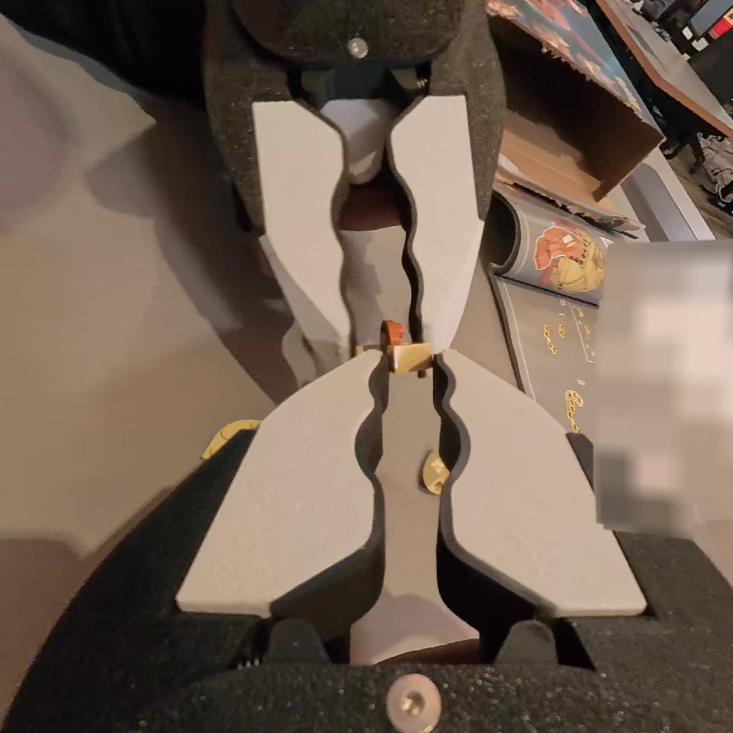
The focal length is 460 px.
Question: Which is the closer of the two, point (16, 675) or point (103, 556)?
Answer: Point (16, 675) is nearer the lens.

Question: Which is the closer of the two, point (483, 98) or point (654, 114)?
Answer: Point (483, 98) is nearer the lens.

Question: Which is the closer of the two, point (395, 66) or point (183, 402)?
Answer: Point (395, 66) is nearer the lens.

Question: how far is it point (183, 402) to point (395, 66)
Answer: About 13.8 centimetres, straight-line.

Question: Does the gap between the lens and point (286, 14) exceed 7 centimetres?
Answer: Yes

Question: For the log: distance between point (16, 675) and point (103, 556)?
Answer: Close to 3.2 centimetres.

